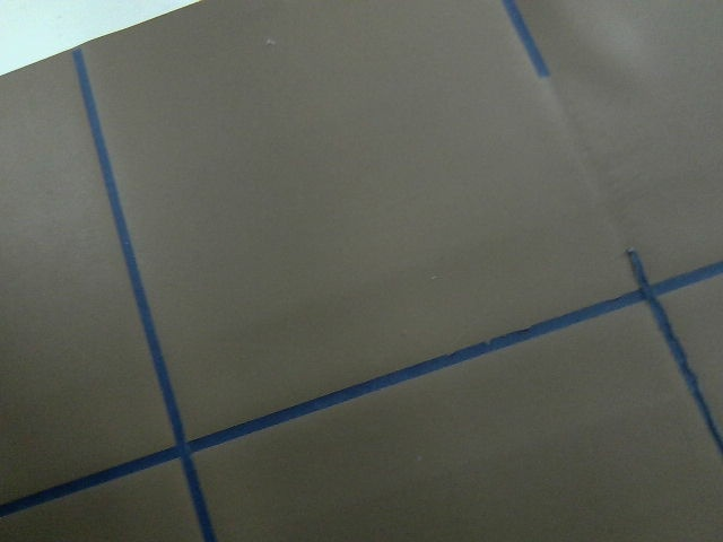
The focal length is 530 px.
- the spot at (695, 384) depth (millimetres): 399
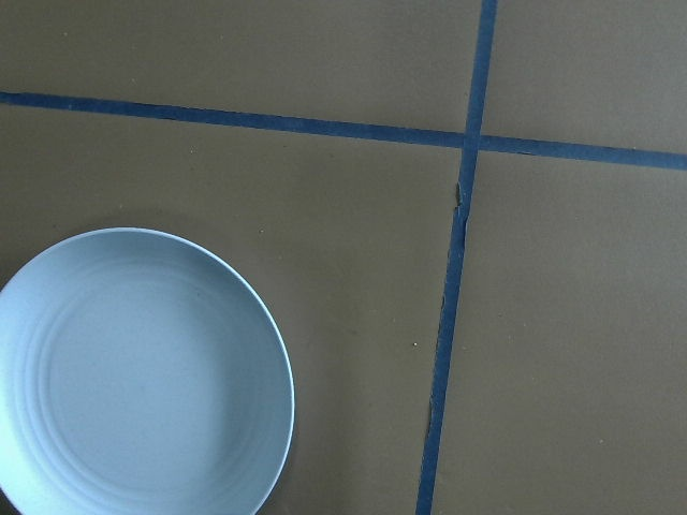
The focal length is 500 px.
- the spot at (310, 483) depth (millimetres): 348
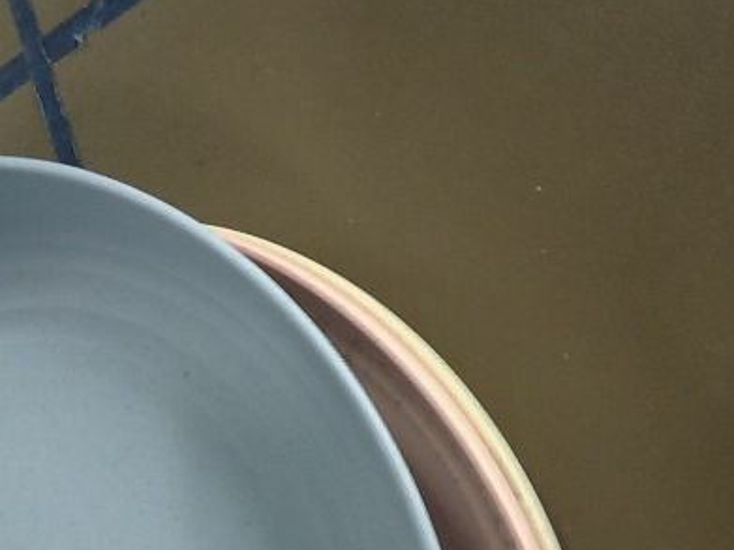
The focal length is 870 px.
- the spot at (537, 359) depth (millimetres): 201
